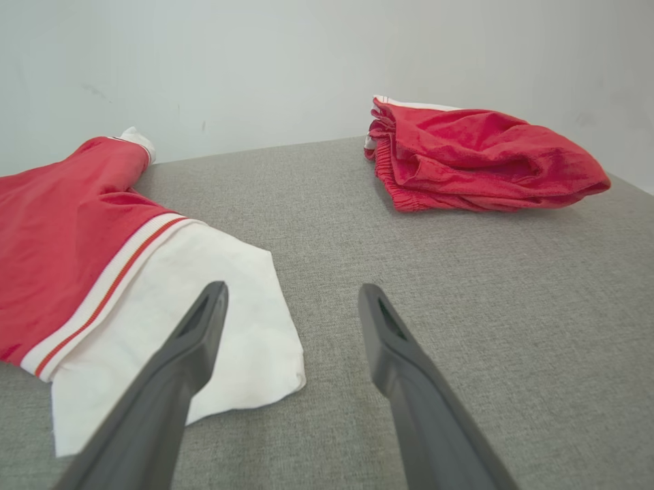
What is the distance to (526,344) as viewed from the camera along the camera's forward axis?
6.93 inches

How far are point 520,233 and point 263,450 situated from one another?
0.211 meters

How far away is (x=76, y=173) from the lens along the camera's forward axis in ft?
0.876

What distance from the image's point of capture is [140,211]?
0.609 ft

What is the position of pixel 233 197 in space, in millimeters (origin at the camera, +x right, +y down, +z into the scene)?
(-82, -41, 289)

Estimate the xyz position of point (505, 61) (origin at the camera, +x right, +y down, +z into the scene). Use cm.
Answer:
(30.2, -31.2, 58.7)

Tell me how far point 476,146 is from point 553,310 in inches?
6.23

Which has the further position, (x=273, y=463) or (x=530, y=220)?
(x=530, y=220)

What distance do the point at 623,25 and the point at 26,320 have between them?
904mm

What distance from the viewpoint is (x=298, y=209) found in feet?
0.877

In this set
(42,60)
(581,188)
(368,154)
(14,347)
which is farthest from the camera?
(42,60)

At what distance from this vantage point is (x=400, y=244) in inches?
9.10

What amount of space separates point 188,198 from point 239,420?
0.674 ft

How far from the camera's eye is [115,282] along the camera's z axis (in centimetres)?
16.8

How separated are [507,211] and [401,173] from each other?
8.4 cm

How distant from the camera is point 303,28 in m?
0.502

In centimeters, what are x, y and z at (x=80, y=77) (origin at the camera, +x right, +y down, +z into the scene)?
(-38.4, -26.3, 48.0)

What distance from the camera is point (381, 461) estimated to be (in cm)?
13.8

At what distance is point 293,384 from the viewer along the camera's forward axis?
0.157 meters

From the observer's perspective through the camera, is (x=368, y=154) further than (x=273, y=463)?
Yes

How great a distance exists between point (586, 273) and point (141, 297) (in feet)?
0.844

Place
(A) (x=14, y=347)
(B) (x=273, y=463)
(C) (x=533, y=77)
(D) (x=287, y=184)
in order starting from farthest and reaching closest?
(C) (x=533, y=77), (D) (x=287, y=184), (A) (x=14, y=347), (B) (x=273, y=463)
